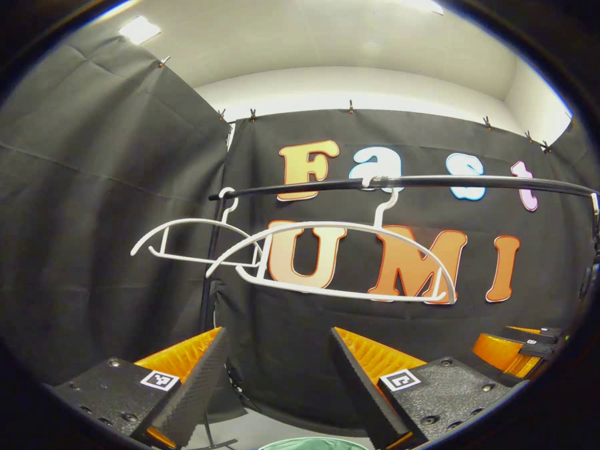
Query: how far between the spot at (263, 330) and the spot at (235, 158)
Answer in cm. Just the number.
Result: 46.4
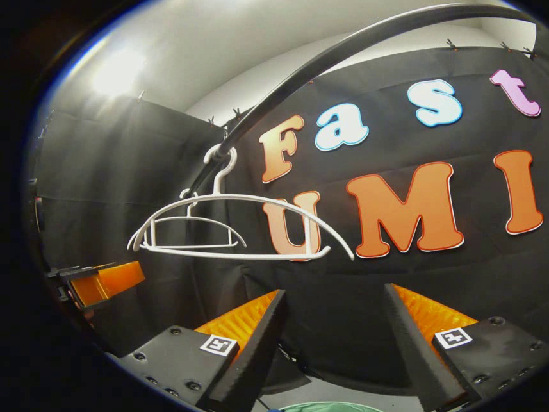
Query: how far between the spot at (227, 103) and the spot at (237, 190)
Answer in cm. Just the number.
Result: 96.4
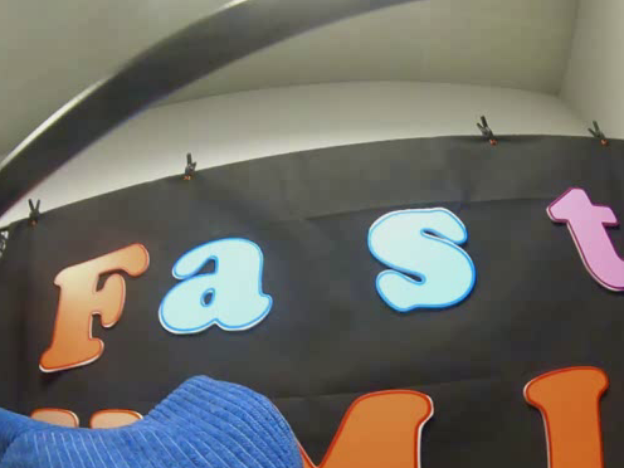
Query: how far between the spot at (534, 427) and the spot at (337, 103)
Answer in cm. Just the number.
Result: 190.9
